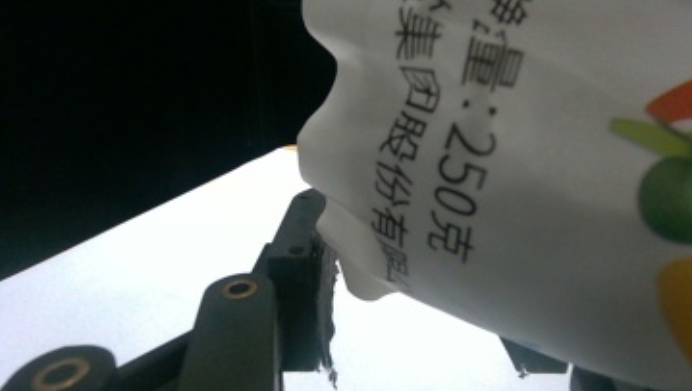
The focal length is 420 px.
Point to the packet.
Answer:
(559, 156)

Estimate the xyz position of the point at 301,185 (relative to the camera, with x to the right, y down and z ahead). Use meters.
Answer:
(-0.046, -0.010, 0.449)

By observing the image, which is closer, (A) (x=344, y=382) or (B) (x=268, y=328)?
(B) (x=268, y=328)

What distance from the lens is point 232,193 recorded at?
43.1 centimetres

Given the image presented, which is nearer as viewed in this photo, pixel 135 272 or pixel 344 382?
pixel 344 382

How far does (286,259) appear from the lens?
0.083m

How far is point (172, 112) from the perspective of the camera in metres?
1.077

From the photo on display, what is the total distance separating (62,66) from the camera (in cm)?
84.9

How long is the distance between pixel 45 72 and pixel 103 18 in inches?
6.58

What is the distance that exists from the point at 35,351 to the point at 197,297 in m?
0.089

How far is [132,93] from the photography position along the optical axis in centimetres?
98.0

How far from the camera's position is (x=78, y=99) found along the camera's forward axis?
0.883 meters

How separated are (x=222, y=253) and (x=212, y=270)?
23 millimetres

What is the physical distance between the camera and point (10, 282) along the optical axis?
302mm

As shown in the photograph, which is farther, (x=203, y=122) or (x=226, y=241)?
(x=203, y=122)

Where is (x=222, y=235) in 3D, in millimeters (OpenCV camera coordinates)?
(-103, 34, 358)

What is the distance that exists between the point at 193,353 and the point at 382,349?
19.8 centimetres

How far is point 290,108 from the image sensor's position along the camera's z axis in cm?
136.9
